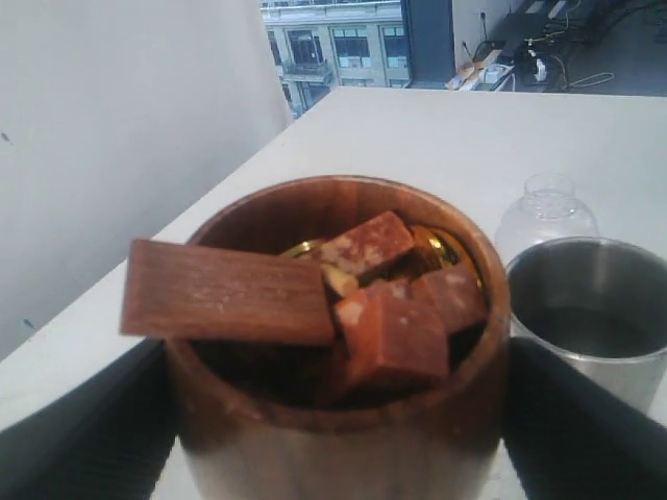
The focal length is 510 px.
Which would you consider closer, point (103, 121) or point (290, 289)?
point (290, 289)

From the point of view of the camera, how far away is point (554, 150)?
0.60 meters

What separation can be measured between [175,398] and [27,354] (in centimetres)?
51.1

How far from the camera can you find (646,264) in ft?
0.92

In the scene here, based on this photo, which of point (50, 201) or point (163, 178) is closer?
point (50, 201)

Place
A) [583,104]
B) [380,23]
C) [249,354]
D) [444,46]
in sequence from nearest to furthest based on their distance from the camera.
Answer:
[249,354], [583,104], [444,46], [380,23]

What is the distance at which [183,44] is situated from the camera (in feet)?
2.25

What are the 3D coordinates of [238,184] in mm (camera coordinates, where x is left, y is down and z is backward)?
(127, -57, -695)

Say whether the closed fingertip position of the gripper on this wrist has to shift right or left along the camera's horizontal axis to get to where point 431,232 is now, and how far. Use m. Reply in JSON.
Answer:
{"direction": "right", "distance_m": 0.022}

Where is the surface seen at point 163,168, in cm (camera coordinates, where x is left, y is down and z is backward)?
(22.9, -8.0, -69.8)

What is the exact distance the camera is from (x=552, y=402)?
0.09 meters

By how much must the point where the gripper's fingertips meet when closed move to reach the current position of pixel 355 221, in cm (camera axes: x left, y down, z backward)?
(-0.5, -3.3, -1.9)

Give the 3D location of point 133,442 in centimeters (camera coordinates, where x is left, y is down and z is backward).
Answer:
(3.6, 3.9, -9.4)

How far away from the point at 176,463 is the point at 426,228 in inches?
13.27

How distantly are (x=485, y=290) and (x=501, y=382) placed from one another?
18mm

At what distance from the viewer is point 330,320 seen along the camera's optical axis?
101 mm

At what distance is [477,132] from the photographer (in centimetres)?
67.4

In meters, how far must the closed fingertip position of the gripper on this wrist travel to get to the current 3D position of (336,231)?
0.04

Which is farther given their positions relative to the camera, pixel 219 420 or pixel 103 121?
pixel 103 121

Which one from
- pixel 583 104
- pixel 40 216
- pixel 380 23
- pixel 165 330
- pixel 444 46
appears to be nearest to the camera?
pixel 165 330

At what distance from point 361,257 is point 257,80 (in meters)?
0.76

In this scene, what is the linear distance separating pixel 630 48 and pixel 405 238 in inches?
87.12

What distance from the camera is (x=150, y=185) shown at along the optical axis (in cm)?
68.7

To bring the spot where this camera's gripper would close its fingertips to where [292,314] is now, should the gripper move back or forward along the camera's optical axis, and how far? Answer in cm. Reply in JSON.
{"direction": "back", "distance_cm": 2.3}

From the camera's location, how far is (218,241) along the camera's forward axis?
0.12 m

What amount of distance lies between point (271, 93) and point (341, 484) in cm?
82.4

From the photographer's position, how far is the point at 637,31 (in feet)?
6.63
